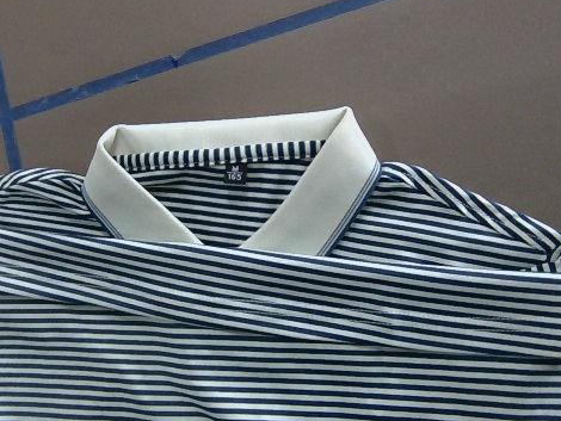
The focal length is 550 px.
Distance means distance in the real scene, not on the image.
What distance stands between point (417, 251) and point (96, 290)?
7.45 inches

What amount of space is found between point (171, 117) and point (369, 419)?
0.737ft

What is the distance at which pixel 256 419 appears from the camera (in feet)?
0.99

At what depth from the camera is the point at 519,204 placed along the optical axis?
333 millimetres

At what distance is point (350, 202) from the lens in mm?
329

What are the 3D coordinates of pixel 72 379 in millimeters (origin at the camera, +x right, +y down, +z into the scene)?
(-124, 101, 323)

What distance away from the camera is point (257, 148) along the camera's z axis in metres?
0.34

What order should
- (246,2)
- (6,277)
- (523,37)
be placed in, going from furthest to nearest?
(246,2) > (523,37) > (6,277)

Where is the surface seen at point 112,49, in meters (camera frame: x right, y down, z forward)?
(-0.115, -0.110, 0.380)

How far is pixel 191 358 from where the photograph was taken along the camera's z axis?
31.3 centimetres

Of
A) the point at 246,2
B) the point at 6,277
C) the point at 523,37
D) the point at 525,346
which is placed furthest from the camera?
the point at 246,2

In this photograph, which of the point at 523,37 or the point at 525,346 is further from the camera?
the point at 523,37

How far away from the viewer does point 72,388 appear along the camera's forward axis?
32.3 centimetres

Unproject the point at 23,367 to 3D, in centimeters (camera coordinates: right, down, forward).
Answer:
(-15.6, 9.6, 32.9)

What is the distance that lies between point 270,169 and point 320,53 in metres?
0.09

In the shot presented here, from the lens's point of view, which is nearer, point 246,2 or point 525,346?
point 525,346

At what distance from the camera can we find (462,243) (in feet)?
1.05

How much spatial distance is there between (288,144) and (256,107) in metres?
0.04

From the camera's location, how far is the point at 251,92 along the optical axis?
14.34 inches

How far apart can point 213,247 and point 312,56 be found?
144 millimetres

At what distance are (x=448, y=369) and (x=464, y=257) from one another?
0.214ft

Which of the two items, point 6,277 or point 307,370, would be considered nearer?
point 307,370

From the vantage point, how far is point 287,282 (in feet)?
1.00
